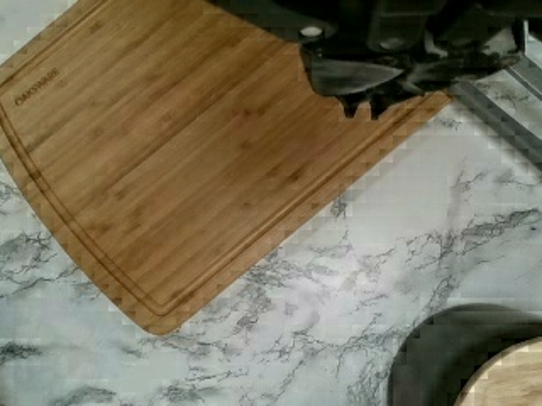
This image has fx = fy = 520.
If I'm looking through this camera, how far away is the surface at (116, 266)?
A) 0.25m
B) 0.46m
B
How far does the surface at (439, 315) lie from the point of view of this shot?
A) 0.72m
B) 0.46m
B
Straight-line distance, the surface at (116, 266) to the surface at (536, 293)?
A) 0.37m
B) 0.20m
A
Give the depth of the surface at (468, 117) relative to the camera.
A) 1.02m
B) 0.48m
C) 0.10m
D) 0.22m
B
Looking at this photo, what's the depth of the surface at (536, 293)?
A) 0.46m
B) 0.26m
A
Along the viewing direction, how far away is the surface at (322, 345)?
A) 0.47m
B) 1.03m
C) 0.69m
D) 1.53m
A
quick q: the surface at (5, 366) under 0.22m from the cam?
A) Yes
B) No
B
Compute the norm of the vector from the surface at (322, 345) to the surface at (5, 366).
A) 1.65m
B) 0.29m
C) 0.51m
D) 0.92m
B
